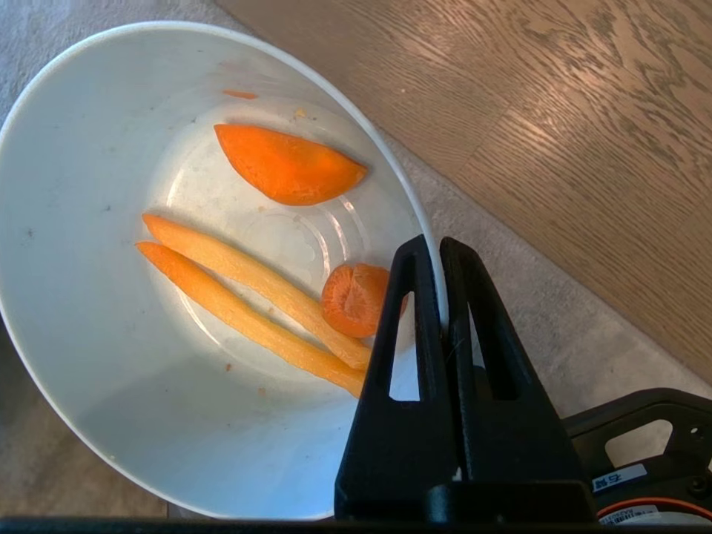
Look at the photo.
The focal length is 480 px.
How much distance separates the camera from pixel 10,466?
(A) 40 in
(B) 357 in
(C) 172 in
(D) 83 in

A

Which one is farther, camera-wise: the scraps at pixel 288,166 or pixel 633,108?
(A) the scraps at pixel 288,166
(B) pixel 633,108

B

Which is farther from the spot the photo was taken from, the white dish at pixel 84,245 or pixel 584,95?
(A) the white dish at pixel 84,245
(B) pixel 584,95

B

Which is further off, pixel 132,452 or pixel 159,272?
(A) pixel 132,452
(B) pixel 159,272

B

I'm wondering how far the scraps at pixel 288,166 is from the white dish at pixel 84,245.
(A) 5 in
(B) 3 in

B

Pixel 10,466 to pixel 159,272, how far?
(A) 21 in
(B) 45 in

B

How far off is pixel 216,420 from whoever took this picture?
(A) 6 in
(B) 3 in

A

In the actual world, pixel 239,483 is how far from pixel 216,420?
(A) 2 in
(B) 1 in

B

